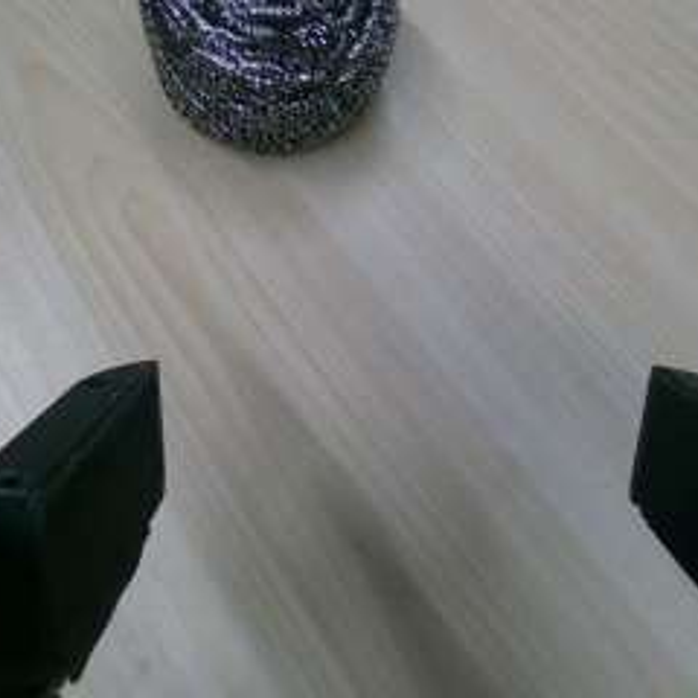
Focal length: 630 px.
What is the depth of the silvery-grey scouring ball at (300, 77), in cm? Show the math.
Actual size: about 5.2 cm
Edge pixels: (161, 77), (382, 77)
Size in pixels = 382 - 161 = 221 px
Depth = focal length * actual size / size in pixels = 630 * 5.2 / 221 = 14.8 cm
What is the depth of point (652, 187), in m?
0.163
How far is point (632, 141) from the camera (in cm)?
16.7
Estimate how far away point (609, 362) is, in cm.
15.0
